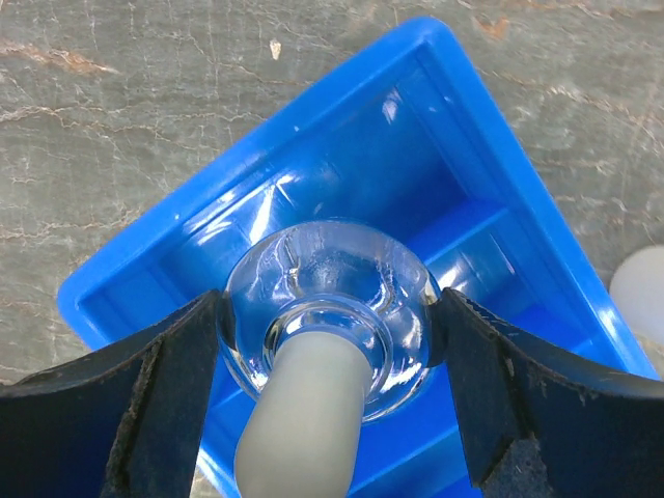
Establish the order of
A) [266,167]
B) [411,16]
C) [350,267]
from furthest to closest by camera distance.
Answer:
[411,16], [266,167], [350,267]

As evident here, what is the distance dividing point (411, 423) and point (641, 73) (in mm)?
250

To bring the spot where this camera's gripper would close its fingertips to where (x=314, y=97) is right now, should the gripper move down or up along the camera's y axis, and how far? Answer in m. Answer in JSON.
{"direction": "up", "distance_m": 0.079}

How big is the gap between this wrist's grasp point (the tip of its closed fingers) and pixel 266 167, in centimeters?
6.2

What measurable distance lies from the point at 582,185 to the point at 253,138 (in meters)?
0.206

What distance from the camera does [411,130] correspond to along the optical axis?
237 millimetres

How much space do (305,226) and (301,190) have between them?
10.7 cm

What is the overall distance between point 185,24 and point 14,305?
208mm

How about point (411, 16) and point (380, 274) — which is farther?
point (411, 16)

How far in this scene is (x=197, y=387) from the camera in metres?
0.117

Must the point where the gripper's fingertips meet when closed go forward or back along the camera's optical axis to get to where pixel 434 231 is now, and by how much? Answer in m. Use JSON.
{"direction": "forward", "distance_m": 0.086}

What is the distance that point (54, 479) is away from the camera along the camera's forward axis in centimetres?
6.3

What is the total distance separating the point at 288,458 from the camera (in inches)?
3.35

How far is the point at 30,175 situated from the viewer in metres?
0.245

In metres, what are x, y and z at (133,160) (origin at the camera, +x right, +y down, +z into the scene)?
(-0.123, -0.055, 0.244)

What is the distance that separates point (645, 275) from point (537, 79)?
0.145m

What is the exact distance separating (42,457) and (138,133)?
22.1 centimetres

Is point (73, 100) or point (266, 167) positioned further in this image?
point (73, 100)

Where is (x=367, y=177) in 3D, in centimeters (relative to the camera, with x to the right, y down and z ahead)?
(1.8, -4.3, 24.3)

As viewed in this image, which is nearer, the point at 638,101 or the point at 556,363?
the point at 556,363

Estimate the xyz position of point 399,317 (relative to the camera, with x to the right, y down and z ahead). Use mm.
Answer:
(20, 22, 131)

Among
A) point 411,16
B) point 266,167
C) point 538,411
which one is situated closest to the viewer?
point 538,411

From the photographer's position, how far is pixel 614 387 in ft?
0.209

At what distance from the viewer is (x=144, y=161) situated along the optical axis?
0.244 m

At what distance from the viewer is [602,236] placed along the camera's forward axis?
257mm

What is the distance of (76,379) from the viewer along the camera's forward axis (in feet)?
0.240

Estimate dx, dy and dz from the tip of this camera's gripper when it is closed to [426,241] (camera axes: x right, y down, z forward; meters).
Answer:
(0.052, -0.024, 0.079)
